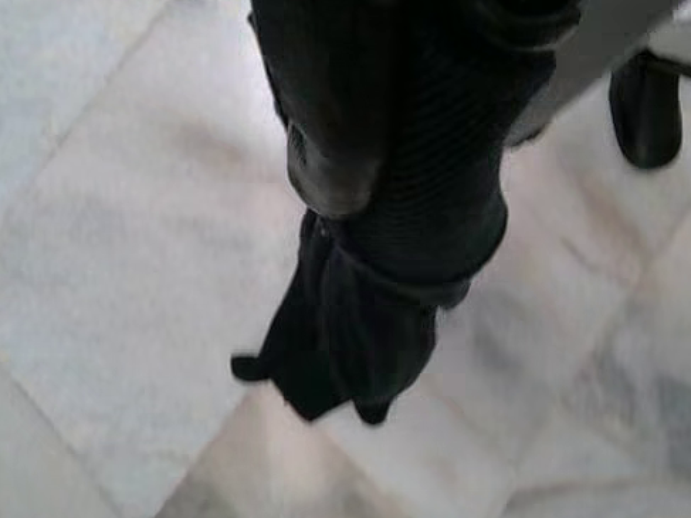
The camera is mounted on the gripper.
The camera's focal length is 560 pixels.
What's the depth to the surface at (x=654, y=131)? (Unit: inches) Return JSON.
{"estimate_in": 22.3}
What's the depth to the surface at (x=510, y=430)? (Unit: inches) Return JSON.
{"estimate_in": 23.8}
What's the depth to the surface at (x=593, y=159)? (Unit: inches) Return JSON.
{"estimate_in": 23.4}
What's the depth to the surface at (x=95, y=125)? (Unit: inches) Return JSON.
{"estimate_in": 23.3}
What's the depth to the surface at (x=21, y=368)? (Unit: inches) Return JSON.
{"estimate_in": 23.6}
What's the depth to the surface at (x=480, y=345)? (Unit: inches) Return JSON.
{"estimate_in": 23.6}
